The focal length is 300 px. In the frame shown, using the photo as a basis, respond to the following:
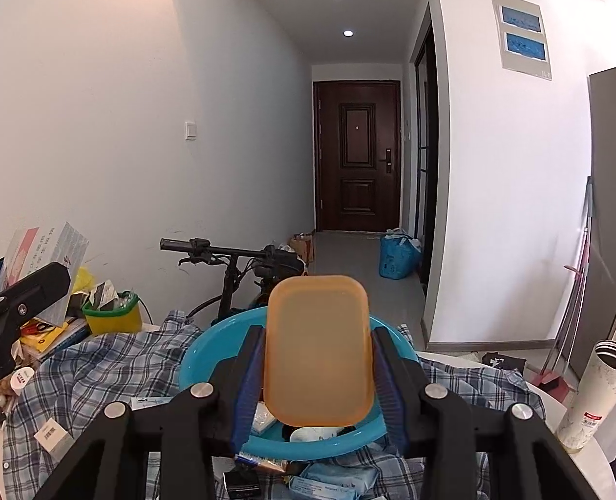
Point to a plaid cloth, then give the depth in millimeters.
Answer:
(87, 370), 449 millimeters

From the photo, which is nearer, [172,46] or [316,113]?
[172,46]

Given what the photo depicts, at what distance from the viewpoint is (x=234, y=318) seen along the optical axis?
0.529 metres

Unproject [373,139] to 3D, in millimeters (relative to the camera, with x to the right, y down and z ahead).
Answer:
(897, -1534, 3896)

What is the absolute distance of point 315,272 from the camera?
296.2 centimetres

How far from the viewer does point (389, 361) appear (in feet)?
0.282

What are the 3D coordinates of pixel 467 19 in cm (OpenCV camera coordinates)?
(82.2, -121.7, 105.7)

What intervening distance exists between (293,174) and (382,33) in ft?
6.109

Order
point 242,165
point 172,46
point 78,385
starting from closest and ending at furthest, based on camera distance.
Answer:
point 78,385 < point 172,46 < point 242,165

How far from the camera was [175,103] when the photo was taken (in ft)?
3.885

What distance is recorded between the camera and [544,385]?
41.99 inches

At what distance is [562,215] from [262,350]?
185.5cm

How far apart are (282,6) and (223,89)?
1.170 m

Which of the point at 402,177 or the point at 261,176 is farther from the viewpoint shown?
the point at 402,177

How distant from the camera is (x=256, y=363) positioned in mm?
92

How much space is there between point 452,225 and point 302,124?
2.575m

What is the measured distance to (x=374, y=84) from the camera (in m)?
3.639

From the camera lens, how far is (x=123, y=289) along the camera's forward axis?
98.9 cm
